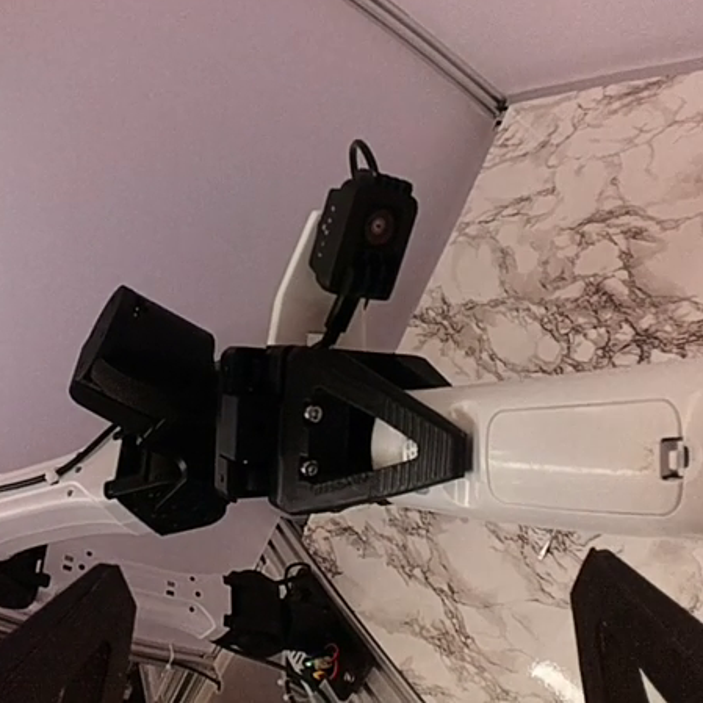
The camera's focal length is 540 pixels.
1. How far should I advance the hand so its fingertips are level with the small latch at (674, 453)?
1.8 centimetres
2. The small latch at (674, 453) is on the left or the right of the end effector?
Right
